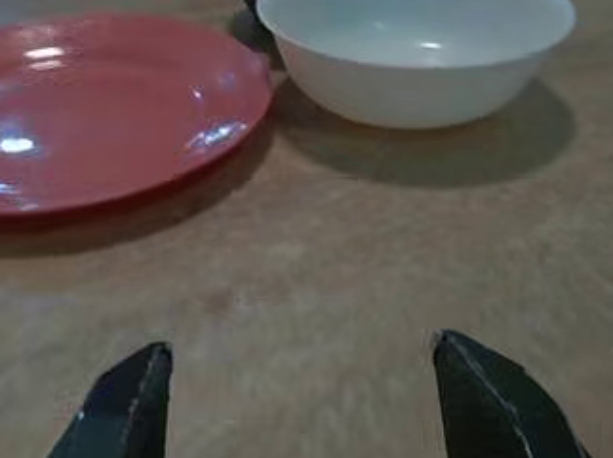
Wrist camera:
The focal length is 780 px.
farther from lens, the spot at pixel (42, 242) or the spot at pixel (440, 154) = The spot at pixel (440, 154)
farthest of the spot at pixel (286, 236) and the spot at pixel (162, 54) = The spot at pixel (162, 54)
the spot at pixel (25, 286) depth (from camera) = 30 cm
3D dist the spot at pixel (286, 236) to the spot at pixel (139, 12) = 28 cm
